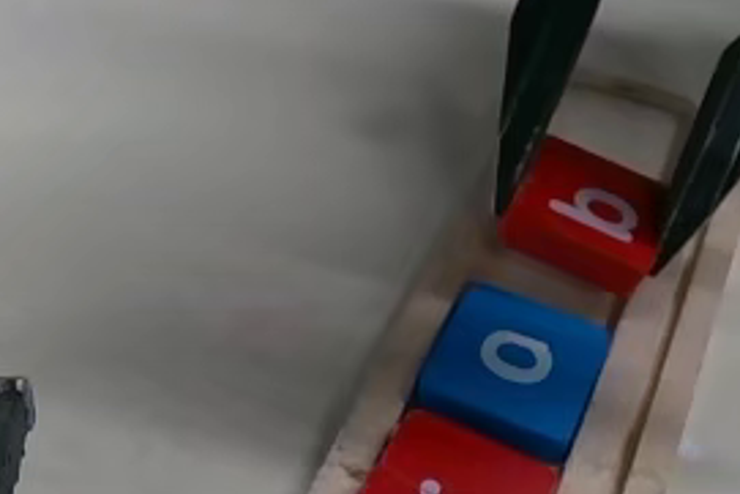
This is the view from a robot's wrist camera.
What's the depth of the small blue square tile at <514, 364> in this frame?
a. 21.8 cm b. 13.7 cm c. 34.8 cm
a. 21.8 cm
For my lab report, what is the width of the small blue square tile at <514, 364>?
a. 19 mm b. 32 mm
b. 32 mm
